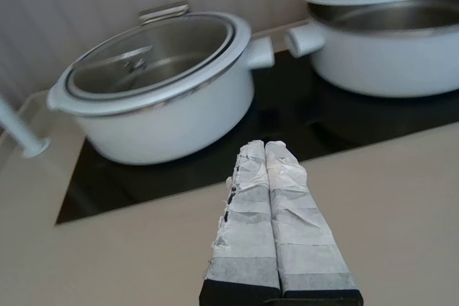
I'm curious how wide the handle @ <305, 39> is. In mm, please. 63 millimeters or so.
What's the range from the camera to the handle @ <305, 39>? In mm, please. It's 490 millimeters away.
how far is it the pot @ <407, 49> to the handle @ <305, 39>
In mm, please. I get 153 millimeters.
